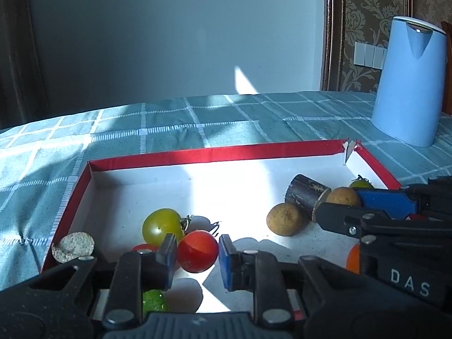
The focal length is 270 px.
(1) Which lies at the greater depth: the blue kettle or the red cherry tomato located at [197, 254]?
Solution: blue kettle
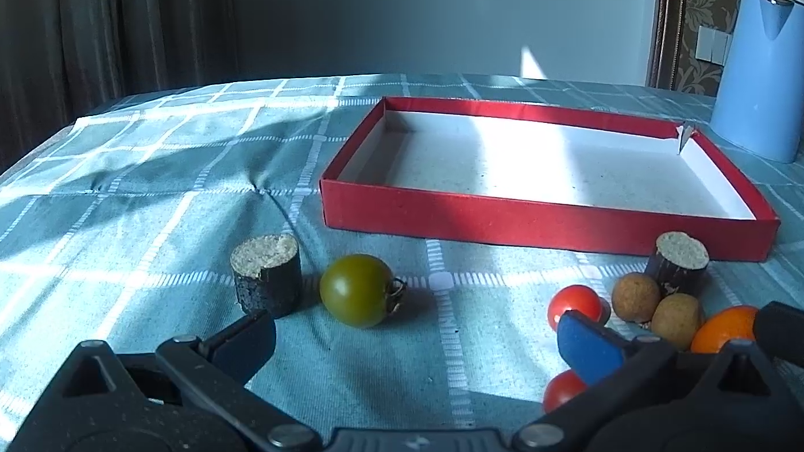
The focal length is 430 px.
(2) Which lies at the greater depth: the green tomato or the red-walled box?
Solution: red-walled box
